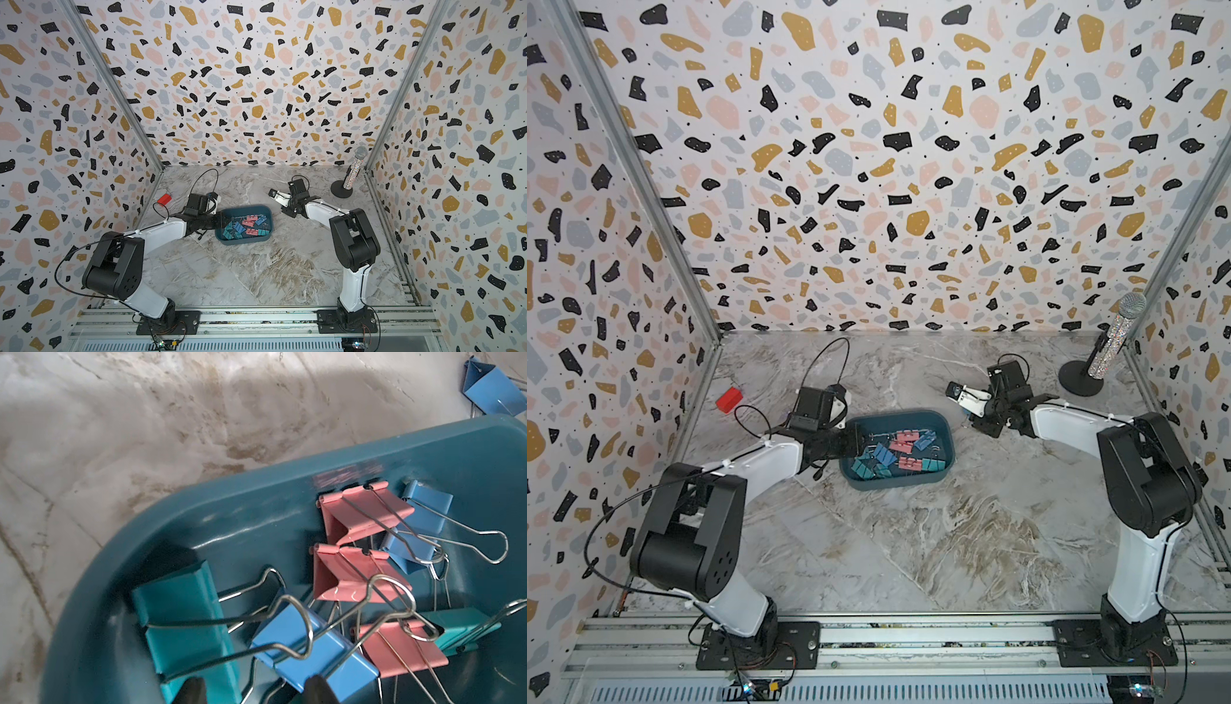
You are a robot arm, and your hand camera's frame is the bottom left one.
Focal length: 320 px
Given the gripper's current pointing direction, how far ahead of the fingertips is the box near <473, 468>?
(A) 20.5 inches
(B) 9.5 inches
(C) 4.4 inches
(C)

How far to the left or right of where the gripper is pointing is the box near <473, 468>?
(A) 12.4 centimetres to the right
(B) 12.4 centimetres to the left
(A)

